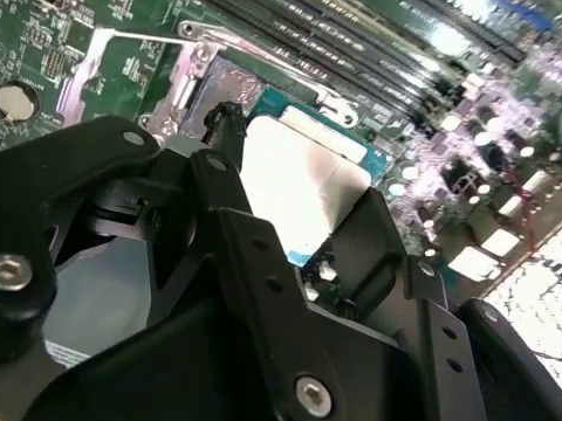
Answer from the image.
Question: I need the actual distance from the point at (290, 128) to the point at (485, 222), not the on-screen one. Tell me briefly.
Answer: Around 171 millimeters, point to point.

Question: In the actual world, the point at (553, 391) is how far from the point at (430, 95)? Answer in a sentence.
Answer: They're about 170 millimeters apart.

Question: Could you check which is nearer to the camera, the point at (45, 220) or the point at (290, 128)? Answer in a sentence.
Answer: I'd say the point at (45, 220).

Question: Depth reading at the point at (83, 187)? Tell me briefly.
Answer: Maybe 88 millimeters.

